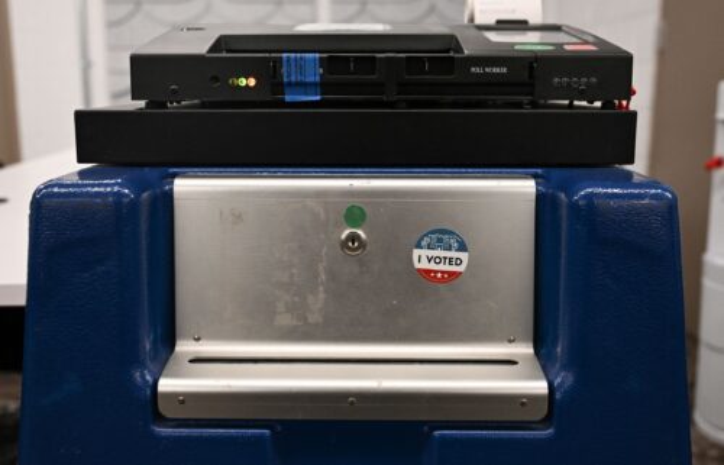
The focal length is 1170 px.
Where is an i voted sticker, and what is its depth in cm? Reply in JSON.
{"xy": [440, 255], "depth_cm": 104.1}
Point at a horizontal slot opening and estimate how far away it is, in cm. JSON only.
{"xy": [336, 362], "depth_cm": 104.7}
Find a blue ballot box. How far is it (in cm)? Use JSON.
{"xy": [356, 317], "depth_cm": 105.1}
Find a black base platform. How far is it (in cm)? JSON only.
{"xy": [358, 135], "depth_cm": 105.7}
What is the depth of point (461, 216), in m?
1.042
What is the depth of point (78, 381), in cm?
101.1
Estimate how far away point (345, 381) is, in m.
1.008
